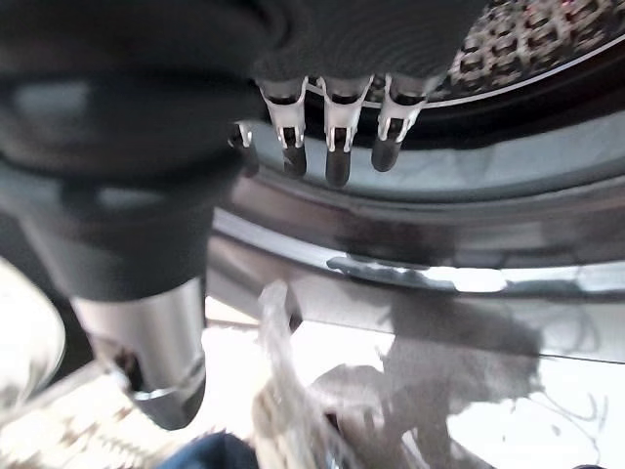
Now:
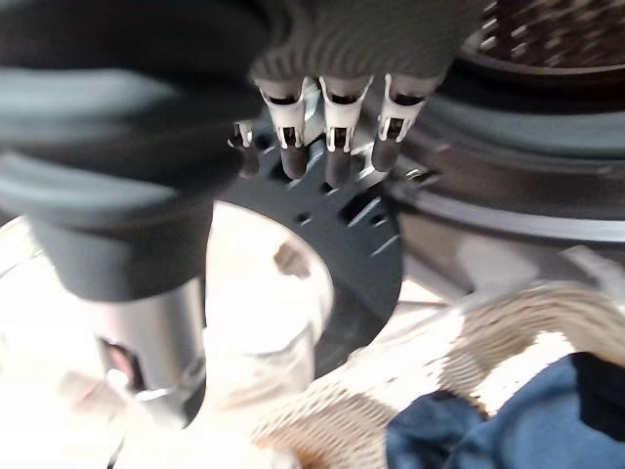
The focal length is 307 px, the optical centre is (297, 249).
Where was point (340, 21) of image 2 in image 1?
on the gripper
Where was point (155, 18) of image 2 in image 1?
on the gripper
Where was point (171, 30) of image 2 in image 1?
on the gripper
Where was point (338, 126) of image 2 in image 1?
on the gripper
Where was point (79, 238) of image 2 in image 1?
on the gripper
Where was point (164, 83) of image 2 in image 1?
on the gripper
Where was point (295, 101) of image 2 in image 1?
on the gripper
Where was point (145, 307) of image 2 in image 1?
on the gripper
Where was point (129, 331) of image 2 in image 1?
on the gripper
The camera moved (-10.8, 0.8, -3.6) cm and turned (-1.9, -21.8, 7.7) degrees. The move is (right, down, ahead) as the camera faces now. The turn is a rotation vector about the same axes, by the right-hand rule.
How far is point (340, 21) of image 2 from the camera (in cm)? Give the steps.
Match in image 1: it moves with the camera, so can't triangulate
Depth by eye ≈ 5.7 cm
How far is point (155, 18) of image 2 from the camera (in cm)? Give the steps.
Match in image 1: it moves with the camera, so can't triangulate
Depth by eye ≈ 4.1 cm
